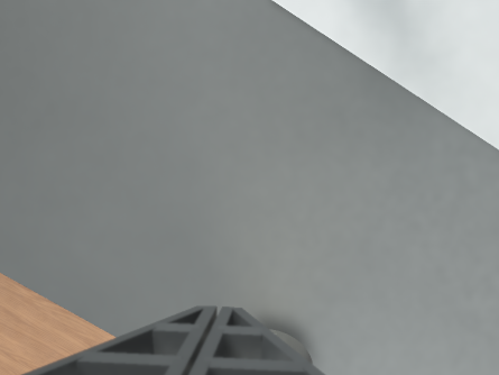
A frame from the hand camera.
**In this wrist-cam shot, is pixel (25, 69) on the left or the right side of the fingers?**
I'm going with left.

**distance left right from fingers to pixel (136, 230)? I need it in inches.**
About 5.2in to the left.

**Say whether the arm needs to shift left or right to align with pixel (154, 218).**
Looks like left.

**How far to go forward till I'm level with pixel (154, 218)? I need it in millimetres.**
Around 295mm to go.

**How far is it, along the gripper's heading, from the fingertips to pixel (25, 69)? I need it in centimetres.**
I'd say 29.7cm.

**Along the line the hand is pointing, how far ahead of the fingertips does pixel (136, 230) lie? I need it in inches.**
Around 11.6in forward.

